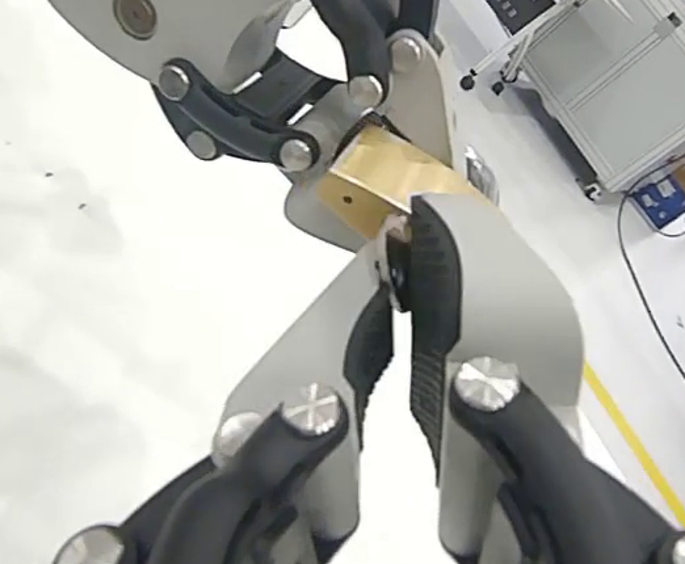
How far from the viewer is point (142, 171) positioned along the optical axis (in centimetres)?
37.6

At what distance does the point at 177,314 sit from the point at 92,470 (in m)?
0.095

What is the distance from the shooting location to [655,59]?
293.2cm

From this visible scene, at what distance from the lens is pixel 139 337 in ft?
1.055

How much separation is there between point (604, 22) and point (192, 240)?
130.59 inches

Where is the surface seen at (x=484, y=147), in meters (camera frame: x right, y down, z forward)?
(0.652, -0.603, 2.690)

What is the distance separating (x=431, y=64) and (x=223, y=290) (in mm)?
250

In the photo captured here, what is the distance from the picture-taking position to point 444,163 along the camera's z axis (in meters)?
0.156

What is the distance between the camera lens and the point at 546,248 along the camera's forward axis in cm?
254.3

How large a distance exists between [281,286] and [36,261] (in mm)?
148

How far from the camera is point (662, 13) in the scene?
2849mm

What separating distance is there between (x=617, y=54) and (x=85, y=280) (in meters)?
3.349

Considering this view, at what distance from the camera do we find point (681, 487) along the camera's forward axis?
7.059ft

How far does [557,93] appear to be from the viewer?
328.7 centimetres

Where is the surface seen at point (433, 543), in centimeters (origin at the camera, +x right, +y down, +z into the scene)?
(5.6, 15.1, 36.8)

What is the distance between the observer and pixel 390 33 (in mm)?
146

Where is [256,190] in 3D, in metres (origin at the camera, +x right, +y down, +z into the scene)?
(-0.055, -0.065, 0.432)
